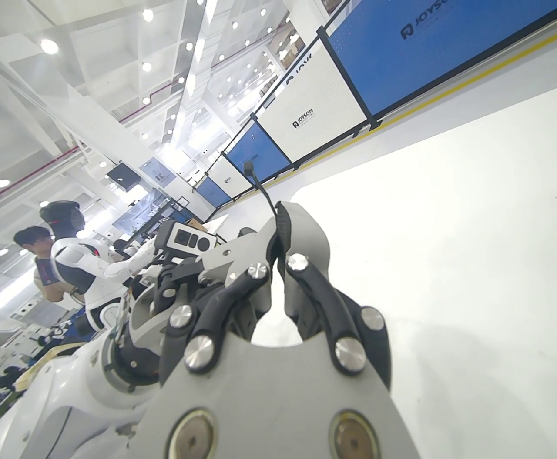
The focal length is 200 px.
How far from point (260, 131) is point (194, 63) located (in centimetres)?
295.4

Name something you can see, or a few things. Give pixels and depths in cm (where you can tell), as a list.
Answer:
- white table [435,217]: 27.2 cm
- zip tie [262,187]

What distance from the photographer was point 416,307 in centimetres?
21.5

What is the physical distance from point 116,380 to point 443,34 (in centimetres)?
256.9

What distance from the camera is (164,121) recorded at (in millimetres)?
4893

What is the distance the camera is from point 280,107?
2.687 m

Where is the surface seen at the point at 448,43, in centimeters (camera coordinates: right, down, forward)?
(130.0, -142.9, 160.2)

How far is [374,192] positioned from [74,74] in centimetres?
502.3

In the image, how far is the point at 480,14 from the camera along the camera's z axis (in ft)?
4.628

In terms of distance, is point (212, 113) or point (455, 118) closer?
point (455, 118)

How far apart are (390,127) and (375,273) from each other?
7.477 feet

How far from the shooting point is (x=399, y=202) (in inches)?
13.33

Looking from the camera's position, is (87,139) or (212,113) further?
(212,113)

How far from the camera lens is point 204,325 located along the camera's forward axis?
6.6cm

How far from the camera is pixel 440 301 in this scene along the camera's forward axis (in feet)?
0.668

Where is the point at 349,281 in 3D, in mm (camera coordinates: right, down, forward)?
(89, 102, 298)

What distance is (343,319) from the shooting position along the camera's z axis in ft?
0.221

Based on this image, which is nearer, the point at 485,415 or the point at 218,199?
the point at 485,415
